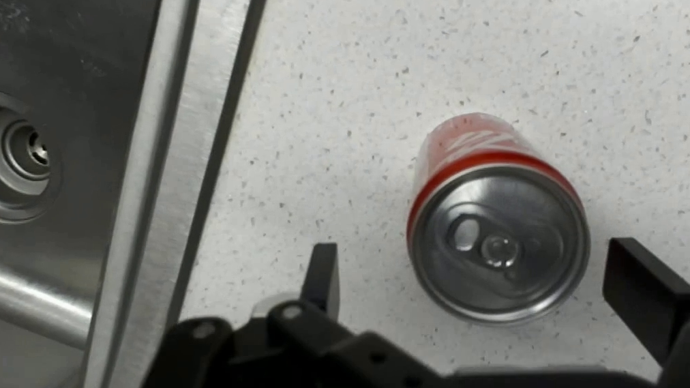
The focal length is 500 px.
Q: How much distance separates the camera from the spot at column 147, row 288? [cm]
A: 28.9 cm
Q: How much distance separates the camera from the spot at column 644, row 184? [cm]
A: 24.1 cm
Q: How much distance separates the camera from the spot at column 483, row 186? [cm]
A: 15.1 cm
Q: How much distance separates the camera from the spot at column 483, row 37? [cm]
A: 23.3 cm
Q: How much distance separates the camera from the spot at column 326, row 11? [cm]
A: 24.2 cm
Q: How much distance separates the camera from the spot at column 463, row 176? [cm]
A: 15.2 cm
